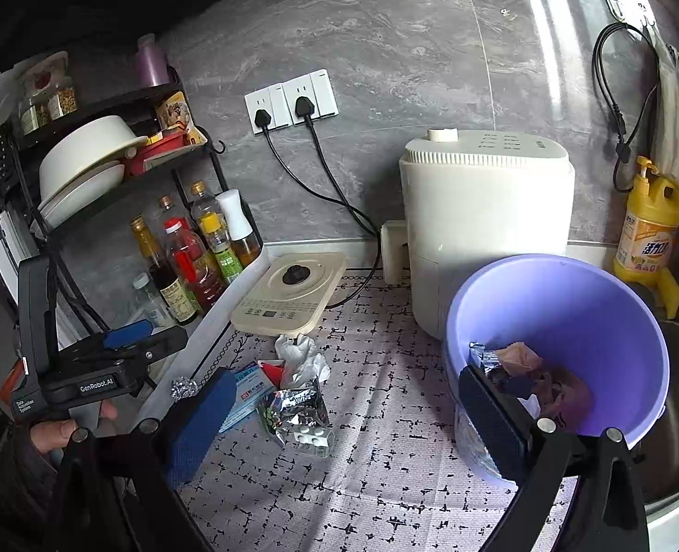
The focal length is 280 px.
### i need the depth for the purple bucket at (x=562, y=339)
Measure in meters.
I'd say 0.223 m.

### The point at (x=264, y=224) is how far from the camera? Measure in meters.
Approximately 0.622 m.

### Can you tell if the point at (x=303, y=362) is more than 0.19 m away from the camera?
Yep.

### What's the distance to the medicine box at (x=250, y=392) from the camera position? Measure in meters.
Maybe 0.340 m.

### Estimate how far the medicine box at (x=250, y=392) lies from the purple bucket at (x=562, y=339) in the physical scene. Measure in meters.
Close to 0.384 m.

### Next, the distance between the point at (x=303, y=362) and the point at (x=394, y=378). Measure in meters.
Straight line: 0.128 m.

